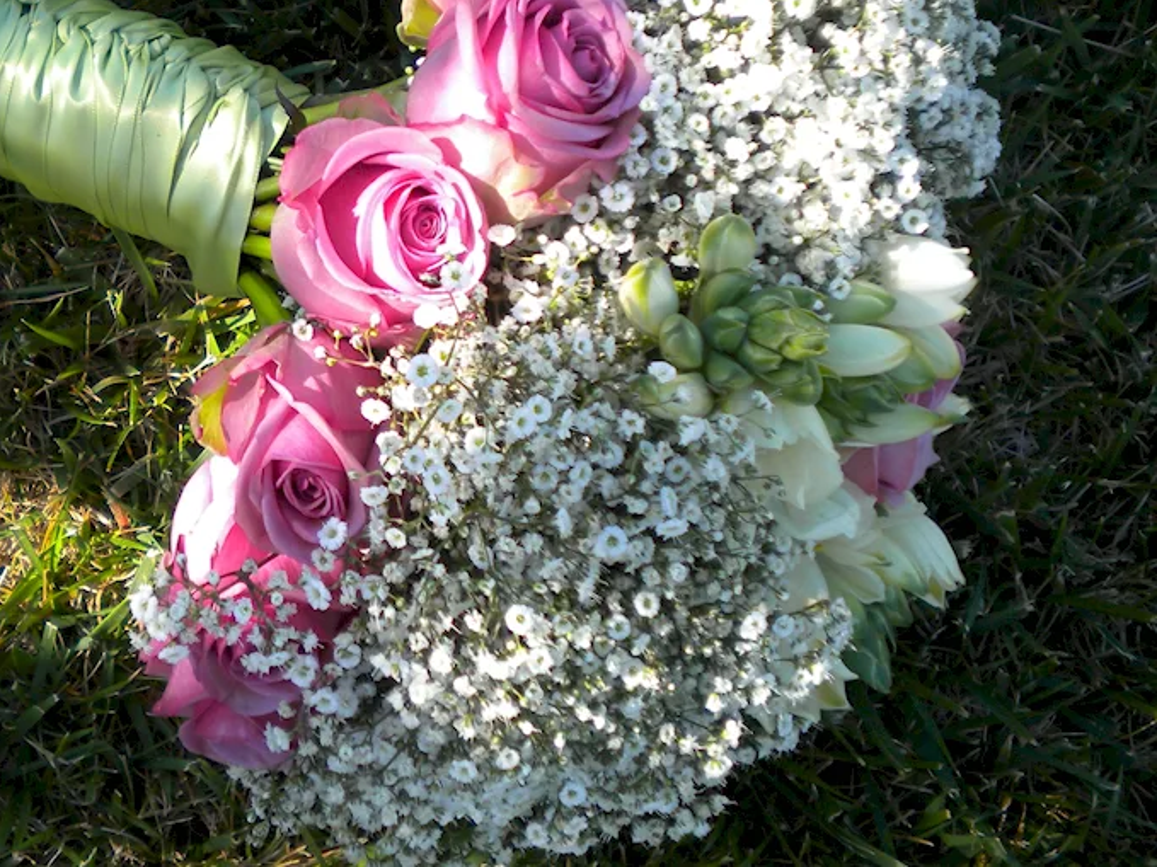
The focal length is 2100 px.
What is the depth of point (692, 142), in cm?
46.5
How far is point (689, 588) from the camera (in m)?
0.457
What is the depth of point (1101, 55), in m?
0.633
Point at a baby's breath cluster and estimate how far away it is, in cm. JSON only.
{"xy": [801, 55], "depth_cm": 46.8}
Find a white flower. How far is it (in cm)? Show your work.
Position in the image: (922, 280)
Edge pixels: (874, 242), (965, 312)
Span in pixels = √((965 − 874)² + (312 − 242)²) = 115 px
Actual span ≈ 2.5 cm
Depth = focal length × actual span / span in pixels = 2100 × 2.5 / 115 = 45.7 cm
